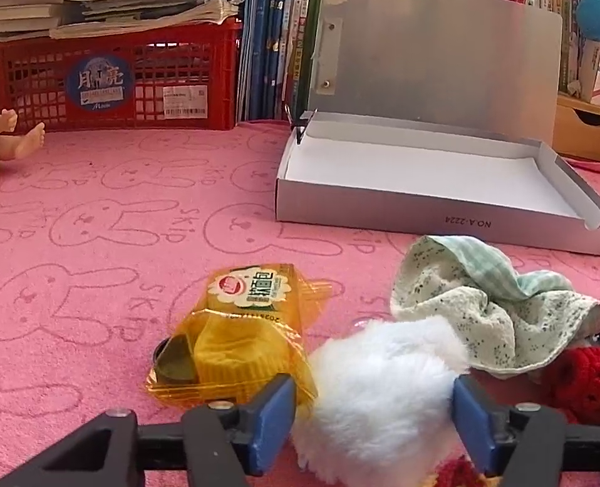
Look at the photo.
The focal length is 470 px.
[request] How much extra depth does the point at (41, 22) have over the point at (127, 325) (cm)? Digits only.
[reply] 24.9
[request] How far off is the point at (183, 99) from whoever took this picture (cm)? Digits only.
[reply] 56.9
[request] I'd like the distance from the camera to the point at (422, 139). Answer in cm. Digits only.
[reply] 53.6
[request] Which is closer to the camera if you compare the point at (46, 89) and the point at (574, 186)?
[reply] point at (574, 186)
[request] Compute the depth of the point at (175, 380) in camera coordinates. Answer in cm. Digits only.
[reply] 18.7
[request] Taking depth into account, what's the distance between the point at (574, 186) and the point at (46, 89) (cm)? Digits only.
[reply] 68.1
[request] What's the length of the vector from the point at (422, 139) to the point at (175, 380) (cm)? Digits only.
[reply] 44.0
